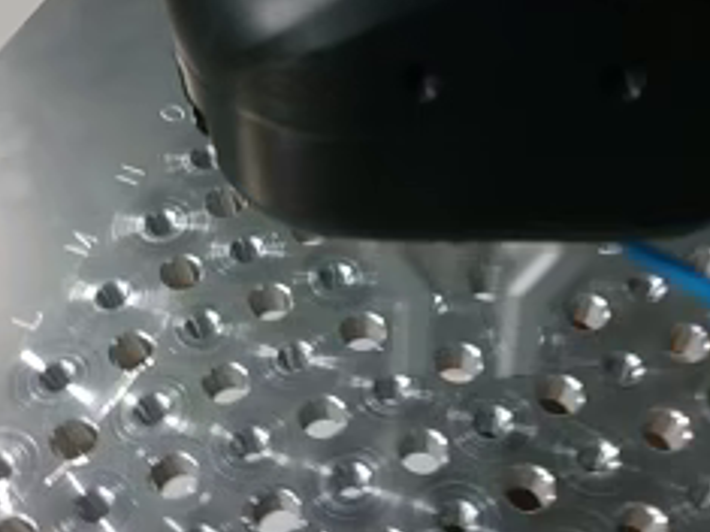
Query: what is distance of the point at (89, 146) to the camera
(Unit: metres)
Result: About 0.213 metres
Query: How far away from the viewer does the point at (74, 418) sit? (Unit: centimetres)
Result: About 17.3 centimetres
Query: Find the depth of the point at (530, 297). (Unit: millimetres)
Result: About 185 millimetres
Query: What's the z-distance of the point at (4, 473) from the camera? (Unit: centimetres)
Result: About 16.7 centimetres
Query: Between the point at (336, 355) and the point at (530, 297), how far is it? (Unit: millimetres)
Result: About 41 millimetres
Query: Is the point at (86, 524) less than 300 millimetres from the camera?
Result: Yes
